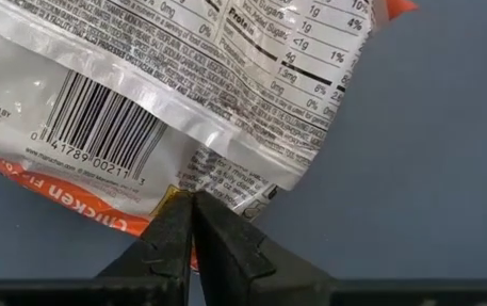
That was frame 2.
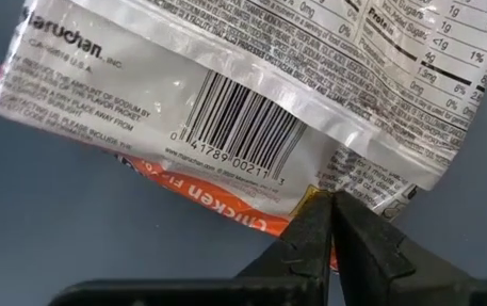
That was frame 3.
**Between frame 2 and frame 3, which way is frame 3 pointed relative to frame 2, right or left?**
Left

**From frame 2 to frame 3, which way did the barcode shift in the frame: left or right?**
Right

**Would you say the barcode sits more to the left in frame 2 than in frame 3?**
Yes

